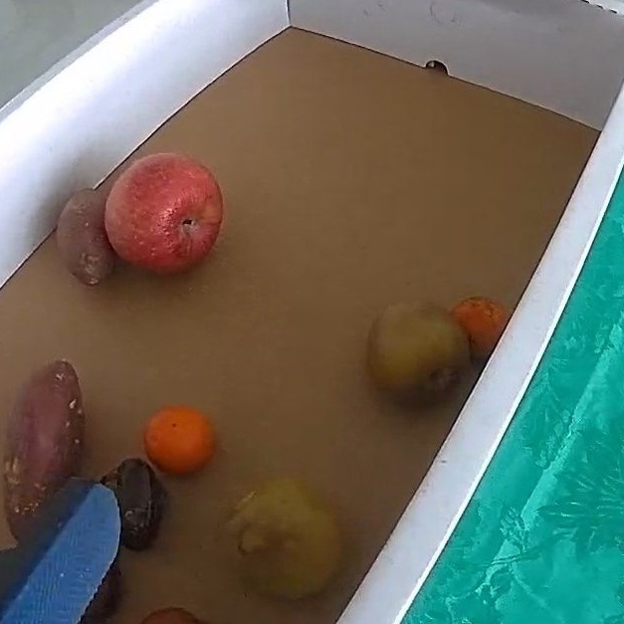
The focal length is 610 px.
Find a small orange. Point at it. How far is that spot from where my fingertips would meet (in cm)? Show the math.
Where the fingertips would meet: pixel (377, 477), depth ≈ 12.9 cm
Small orange: pixel (177, 437), depth ≈ 27.3 cm
Forward = object depth - fingertip depth = 27.3 - 12.9 = 14.4 cm
Right of the fingertips ≈ -9.2 cm
Down from the fingertips ≈ 2.4 cm
Total distance = √(forward² + right² + down²) = √(14.4² + (-9.2)² + 2.4²) = 17.3 cm
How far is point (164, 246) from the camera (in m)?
0.314
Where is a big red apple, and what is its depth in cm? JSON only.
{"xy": [166, 208], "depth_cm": 30.9}
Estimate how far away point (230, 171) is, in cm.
39.0
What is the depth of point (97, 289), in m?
0.341
